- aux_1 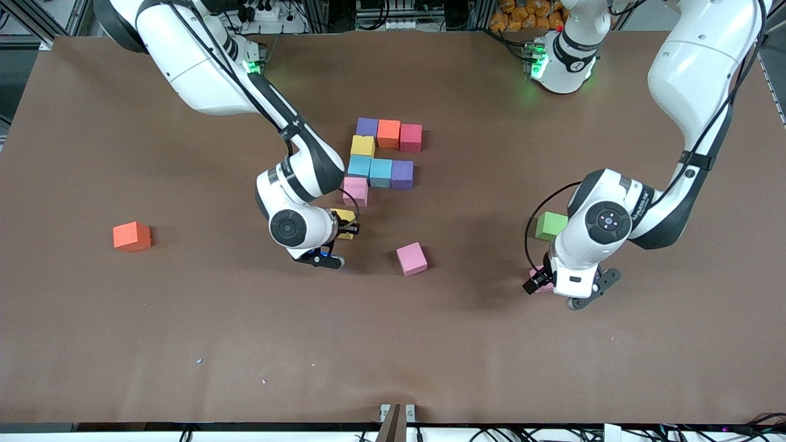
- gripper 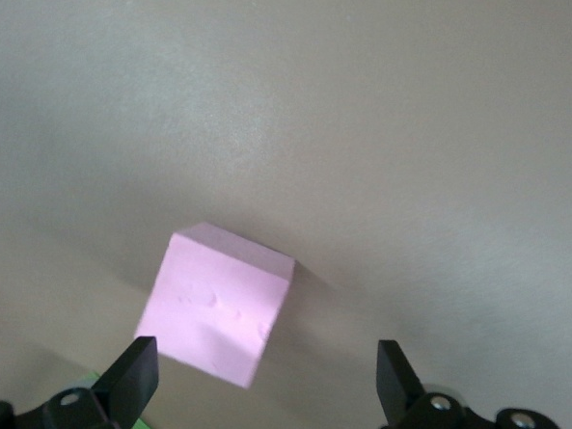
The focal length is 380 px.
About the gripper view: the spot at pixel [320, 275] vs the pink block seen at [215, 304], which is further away the spot at pixel [320, 275]
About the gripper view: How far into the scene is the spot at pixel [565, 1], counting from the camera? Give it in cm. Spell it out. twenty-two centimetres
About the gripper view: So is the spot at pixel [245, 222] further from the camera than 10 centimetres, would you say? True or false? true
